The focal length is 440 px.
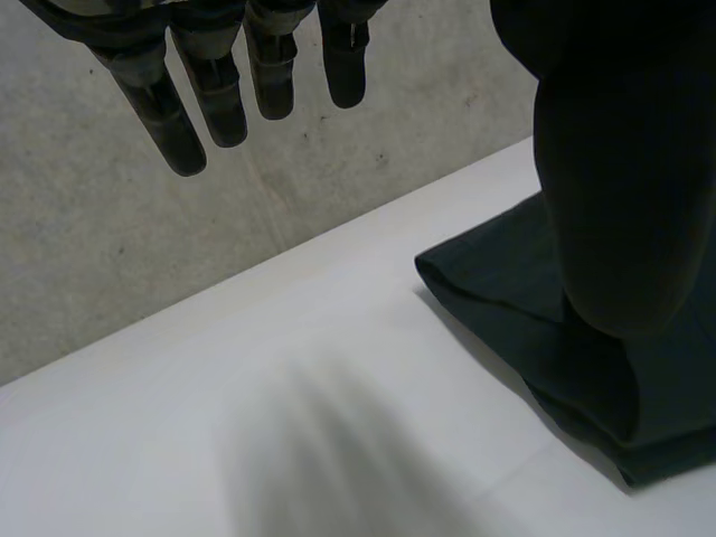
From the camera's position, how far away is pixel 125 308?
2.026 ft

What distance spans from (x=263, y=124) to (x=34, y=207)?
12.47 inches

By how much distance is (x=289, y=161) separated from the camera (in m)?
0.673

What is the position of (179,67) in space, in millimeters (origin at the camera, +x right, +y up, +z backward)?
(-241, 275, -585)

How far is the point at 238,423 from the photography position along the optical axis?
39.3cm

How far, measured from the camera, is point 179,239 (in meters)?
0.629

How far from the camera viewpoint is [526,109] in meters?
0.846

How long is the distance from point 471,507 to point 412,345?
167 mm

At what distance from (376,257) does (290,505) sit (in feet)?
1.137

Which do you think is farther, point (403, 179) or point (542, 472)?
point (403, 179)

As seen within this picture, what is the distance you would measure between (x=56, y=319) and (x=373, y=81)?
0.579 meters

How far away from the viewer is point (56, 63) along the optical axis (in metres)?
0.529

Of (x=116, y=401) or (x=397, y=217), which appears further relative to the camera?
(x=397, y=217)

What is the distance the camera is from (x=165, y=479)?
36.0 cm

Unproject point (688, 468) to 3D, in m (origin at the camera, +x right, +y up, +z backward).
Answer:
(0.193, -0.115, -0.255)

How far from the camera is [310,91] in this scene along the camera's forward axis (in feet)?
2.184

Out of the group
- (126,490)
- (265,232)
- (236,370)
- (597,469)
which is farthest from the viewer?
(265,232)

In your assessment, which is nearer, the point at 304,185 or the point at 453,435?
the point at 453,435

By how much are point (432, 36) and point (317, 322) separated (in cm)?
53.8

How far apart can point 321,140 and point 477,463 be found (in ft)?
1.754

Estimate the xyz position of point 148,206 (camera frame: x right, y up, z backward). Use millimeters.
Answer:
(-291, 91, -604)

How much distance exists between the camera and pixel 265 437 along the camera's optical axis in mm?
370

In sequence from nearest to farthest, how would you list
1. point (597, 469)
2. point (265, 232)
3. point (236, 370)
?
point (597, 469) < point (236, 370) < point (265, 232)
